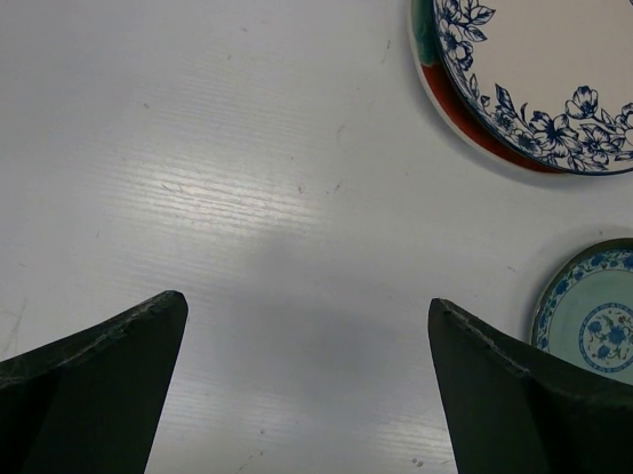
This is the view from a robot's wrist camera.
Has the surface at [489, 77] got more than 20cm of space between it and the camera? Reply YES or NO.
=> YES
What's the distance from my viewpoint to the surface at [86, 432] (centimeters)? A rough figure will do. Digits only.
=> 9
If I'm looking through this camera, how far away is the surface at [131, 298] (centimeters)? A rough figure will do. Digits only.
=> 30
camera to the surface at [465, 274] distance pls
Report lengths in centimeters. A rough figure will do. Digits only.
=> 32
